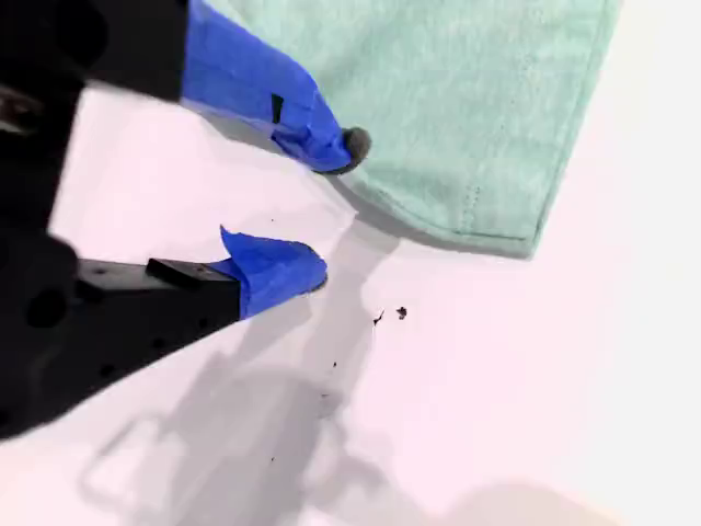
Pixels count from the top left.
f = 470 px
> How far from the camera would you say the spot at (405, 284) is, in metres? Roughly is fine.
approximately 0.15 metres
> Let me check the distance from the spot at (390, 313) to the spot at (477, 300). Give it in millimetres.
approximately 27 millimetres
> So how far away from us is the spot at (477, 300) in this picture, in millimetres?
approximately 138 millimetres
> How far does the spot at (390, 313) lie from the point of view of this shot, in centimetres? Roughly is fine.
approximately 15 centimetres
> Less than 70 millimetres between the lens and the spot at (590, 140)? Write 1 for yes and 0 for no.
0
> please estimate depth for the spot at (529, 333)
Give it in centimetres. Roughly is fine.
approximately 13 centimetres
